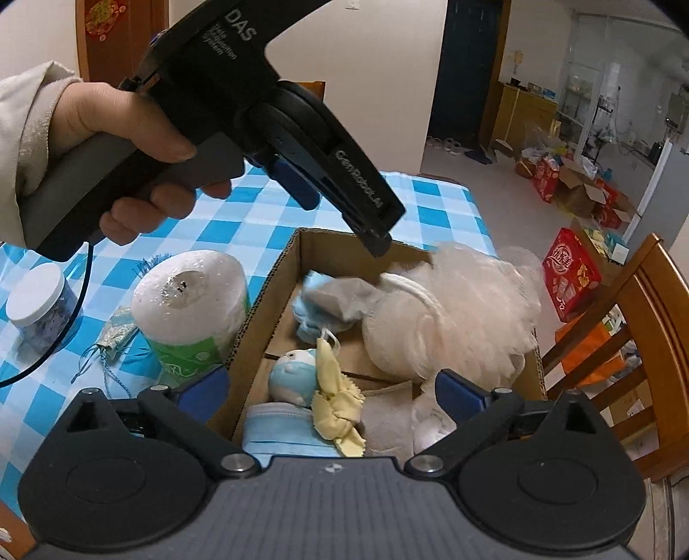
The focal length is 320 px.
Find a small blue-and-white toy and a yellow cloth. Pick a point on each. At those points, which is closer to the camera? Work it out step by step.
Small blue-and-white toy: at (293, 375), depth ≈ 24.1 cm
Yellow cloth: at (336, 409), depth ≈ 21.6 cm
Compare the depths: 21.6 < 24.1
Closer: yellow cloth
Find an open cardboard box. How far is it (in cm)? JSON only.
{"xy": [276, 280], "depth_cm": 30.1}
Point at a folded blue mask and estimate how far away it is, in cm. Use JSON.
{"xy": [280, 431], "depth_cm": 21.3}
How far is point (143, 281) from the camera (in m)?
0.244
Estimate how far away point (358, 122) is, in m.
1.910
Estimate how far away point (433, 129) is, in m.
3.230
